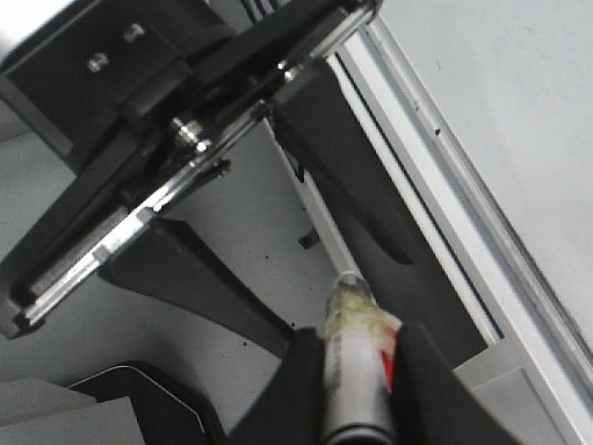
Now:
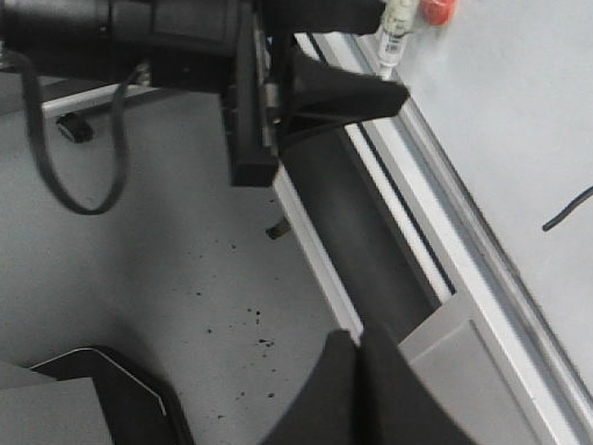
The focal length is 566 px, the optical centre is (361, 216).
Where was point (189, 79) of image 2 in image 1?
moved
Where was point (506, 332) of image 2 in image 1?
[563, 387]
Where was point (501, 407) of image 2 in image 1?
out of view
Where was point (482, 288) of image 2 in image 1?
[534, 336]
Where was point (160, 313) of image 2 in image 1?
[196, 326]
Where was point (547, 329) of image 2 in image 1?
out of view
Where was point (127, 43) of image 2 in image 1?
moved
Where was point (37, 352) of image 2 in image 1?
[77, 371]
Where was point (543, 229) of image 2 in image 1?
out of view
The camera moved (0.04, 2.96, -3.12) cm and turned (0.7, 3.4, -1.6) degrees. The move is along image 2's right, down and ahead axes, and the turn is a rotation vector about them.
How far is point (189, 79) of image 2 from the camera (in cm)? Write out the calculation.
Match in image 1: it moved, so can't triangulate
Depth ~ 26.2 cm
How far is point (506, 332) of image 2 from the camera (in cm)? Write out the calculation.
Match in image 1: (563, 387)
Lens distortion: small
With the camera's turn undone = (563, 387) rotated by (-0.7, -3.4, 1.6) degrees = (522, 396)
Shift in y = 396 - 332 = 64 px
Pixels from centre = 396 - 216 = 180 px
Depth = (focal length * move down - pixels from centre * move ahead) / shift = (566 * 2.96 - 180 * (-3.12)) / 64 = (1675.36 - (-561.6)) / 64 = 2236.96 / 64 = 35.0 cm
